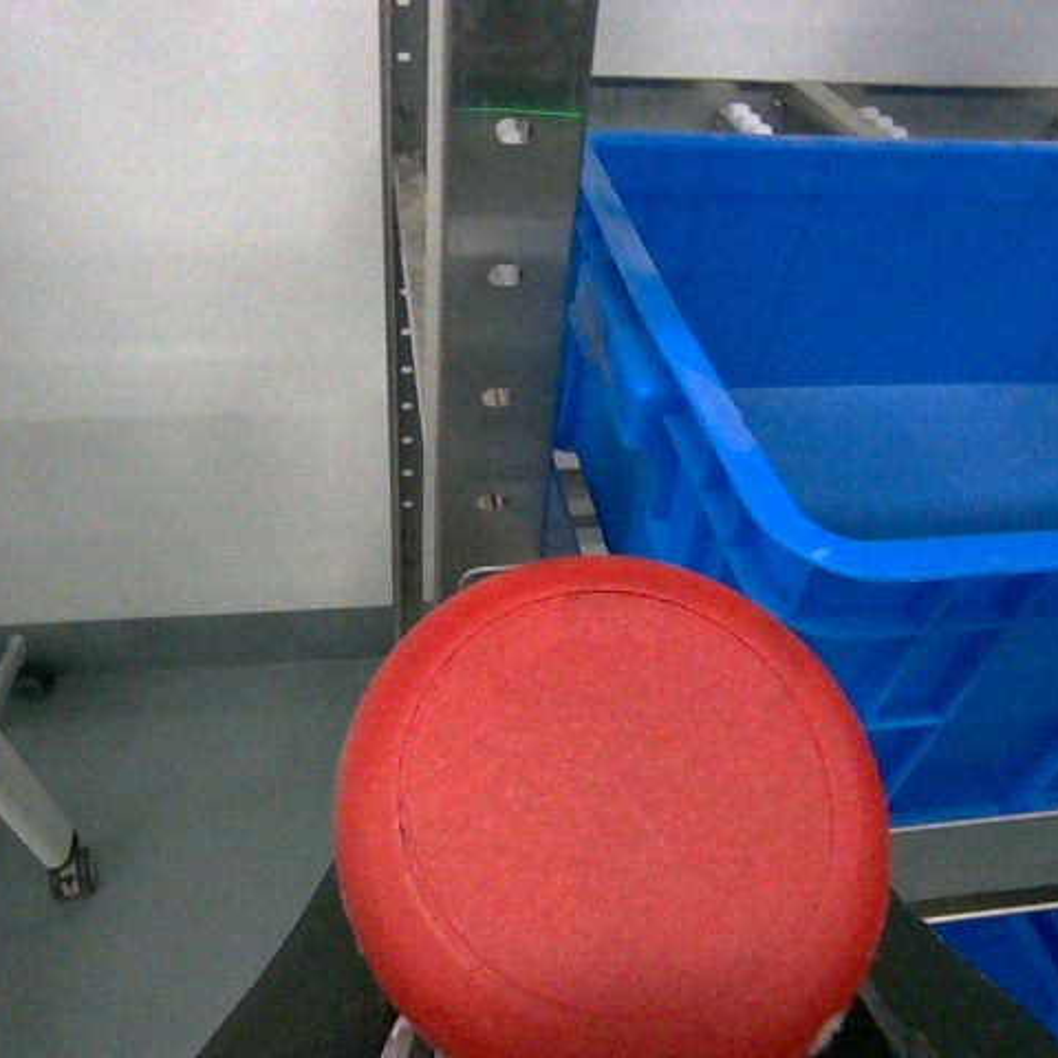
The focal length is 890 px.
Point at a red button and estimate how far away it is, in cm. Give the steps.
Position in the image: (613, 818)
Edge pixels: (336, 806), (884, 806)
Size in pixels = 884 − 336 = 548 px
Real size ≈ 3.7 cm
Depth = focal length × real size / size in pixels = 890 × 3.7 / 548 = 6.0 cm
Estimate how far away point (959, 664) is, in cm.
28.0
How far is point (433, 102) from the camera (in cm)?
29.0
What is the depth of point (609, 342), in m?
0.346
